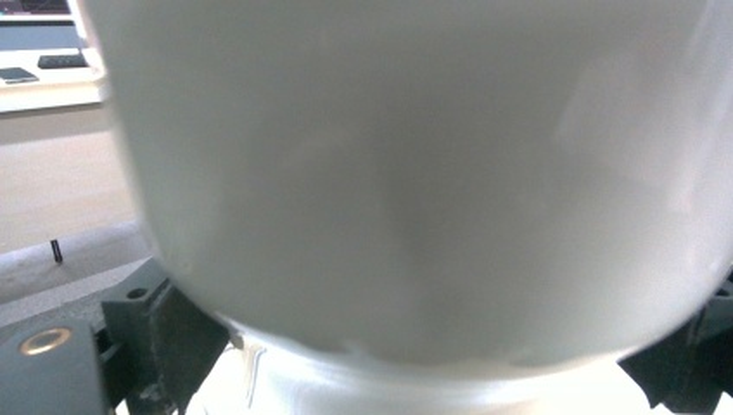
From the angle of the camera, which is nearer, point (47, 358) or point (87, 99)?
point (47, 358)

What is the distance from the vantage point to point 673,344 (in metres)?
0.068

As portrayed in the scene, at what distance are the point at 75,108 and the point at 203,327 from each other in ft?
4.498

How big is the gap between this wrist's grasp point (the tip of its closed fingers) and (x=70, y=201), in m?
1.461

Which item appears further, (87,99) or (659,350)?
(87,99)

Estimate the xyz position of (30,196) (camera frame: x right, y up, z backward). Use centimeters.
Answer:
(-102.8, 3.5, -113.7)

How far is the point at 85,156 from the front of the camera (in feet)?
3.855

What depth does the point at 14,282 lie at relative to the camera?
1.359 m

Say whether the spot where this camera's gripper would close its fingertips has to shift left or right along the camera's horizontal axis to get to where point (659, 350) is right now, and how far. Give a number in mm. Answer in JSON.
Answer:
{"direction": "right", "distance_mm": 45}

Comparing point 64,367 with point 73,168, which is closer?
point 64,367

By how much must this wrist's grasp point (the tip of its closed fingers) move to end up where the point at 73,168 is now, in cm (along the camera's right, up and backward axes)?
(-93.1, 13.1, -105.5)

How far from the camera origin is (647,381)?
0.239ft

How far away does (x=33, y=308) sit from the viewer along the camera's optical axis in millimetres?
1271

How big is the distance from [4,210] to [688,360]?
5.080 feet

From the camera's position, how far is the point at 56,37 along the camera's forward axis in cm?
132.6

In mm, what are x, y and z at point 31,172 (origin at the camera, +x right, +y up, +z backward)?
(-1001, 107, -1113)

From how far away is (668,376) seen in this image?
2.73 inches

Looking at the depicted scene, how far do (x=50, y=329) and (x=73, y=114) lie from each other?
1.366 metres

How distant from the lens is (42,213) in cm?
117.6

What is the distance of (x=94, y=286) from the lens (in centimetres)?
136.7

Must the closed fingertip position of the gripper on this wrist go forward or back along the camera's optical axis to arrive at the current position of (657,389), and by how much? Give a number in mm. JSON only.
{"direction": "back", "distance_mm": 42}

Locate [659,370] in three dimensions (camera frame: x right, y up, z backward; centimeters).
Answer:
(5.6, -3.1, -7.1)

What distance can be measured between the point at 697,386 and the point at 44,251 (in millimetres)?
1981
